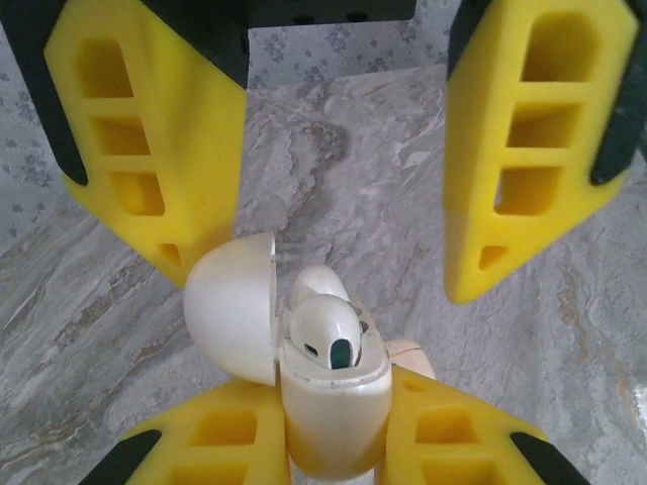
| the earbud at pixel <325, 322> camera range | 6.7 cm |
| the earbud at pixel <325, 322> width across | 1.3 cm |
